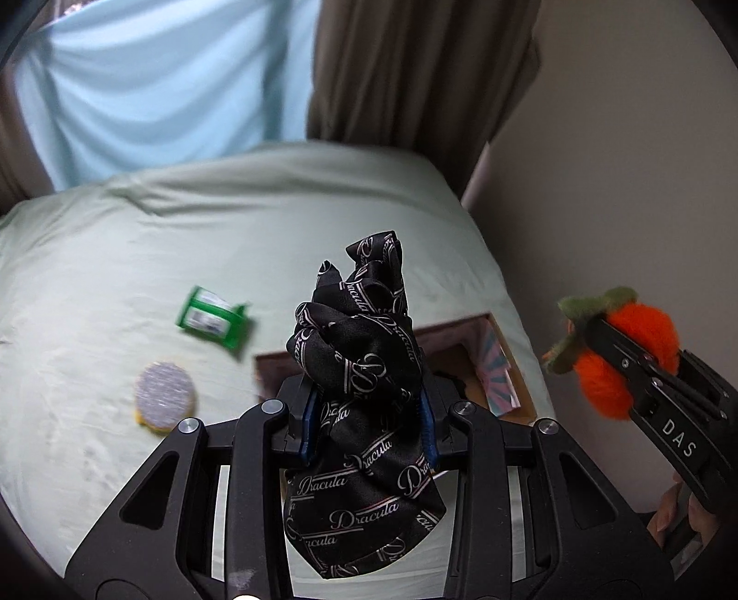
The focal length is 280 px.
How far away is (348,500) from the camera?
0.226 ft

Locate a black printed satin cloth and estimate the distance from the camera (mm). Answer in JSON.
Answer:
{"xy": [364, 369], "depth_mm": 85}

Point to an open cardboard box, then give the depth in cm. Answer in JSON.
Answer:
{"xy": [500, 364], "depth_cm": 34.7}

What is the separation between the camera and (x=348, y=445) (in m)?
0.079

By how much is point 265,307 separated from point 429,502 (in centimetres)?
41.2

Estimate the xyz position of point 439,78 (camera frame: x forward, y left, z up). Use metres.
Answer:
(0.569, -0.186, 0.558)

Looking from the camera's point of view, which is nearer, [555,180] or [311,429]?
[311,429]

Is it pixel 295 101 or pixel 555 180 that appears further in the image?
pixel 295 101

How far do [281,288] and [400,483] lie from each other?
0.425m

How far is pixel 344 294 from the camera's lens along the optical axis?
10.8 cm

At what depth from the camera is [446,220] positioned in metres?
0.647

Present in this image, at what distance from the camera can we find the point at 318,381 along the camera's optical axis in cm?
8.7

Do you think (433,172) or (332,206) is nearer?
(332,206)

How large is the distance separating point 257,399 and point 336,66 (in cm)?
65.8

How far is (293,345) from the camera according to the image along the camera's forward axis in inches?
3.69

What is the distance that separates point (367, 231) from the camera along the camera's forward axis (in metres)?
0.576

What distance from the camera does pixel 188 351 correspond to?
362 mm

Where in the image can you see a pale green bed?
(115, 258)

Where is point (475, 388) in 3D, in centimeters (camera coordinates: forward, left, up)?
(38.4, -16.0, -14.6)
